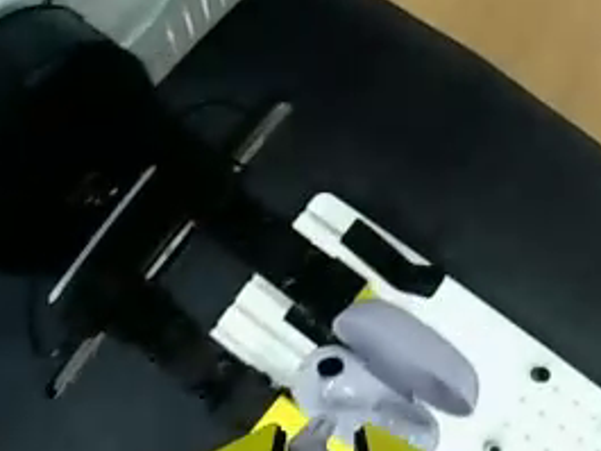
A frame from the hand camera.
From the look of it, the spot at pixel 486,227 is 33 cm from the camera.
From the look of it, the spot at pixel 175,78 is 38 cm from the camera.
In this image, the depth of the spot at pixel 329,282 is roughly 15 cm.
Measured from the camera, the spot at pixel 570,64 is 121 cm away.
